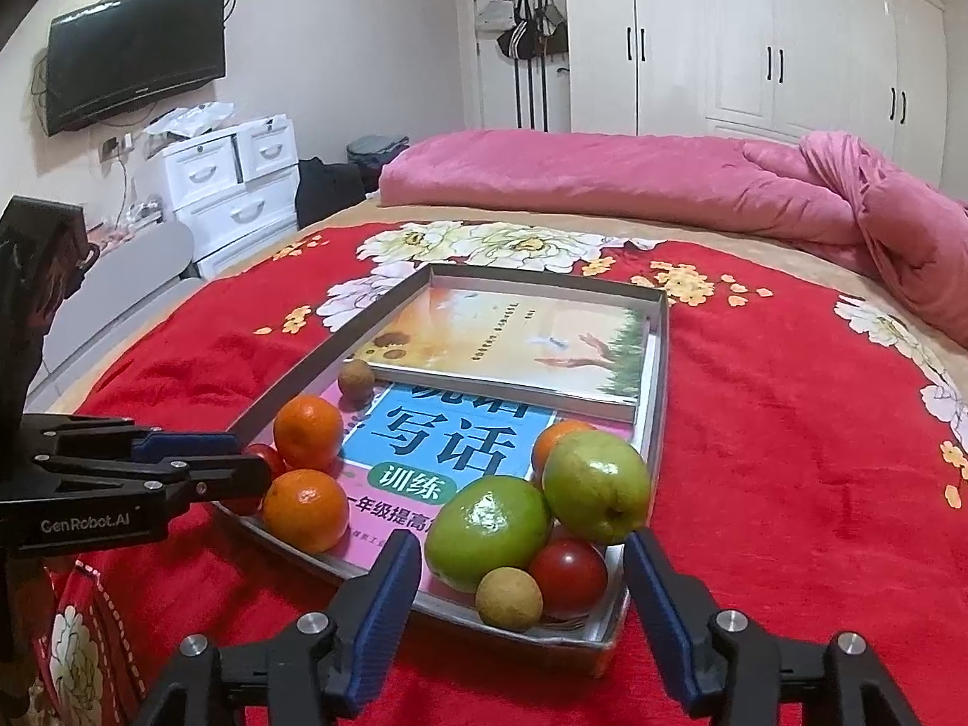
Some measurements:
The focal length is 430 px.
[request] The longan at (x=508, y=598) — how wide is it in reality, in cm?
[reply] 2.3 centimeters
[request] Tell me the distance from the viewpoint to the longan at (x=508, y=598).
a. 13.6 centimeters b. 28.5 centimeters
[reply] a. 13.6 centimeters
